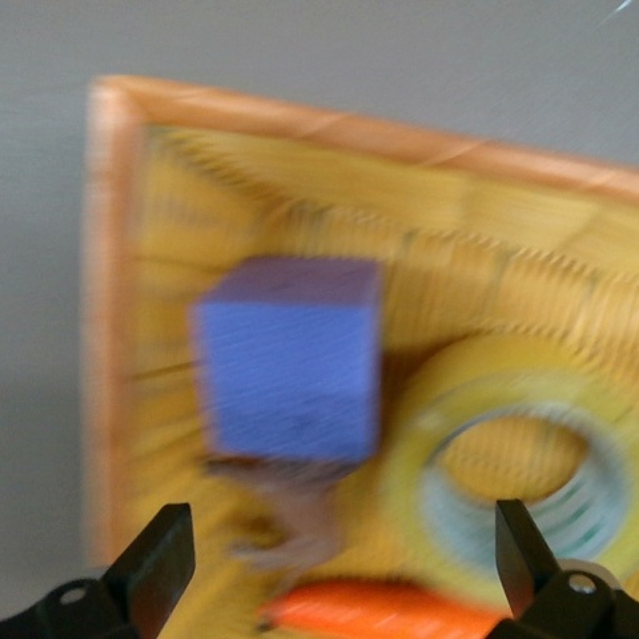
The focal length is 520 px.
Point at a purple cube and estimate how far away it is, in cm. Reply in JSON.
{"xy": [286, 326], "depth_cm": 16.9}
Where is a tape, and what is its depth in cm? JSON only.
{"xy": [606, 518], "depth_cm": 20.7}
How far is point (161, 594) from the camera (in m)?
0.127
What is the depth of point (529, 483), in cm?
24.8
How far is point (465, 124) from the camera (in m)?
0.212
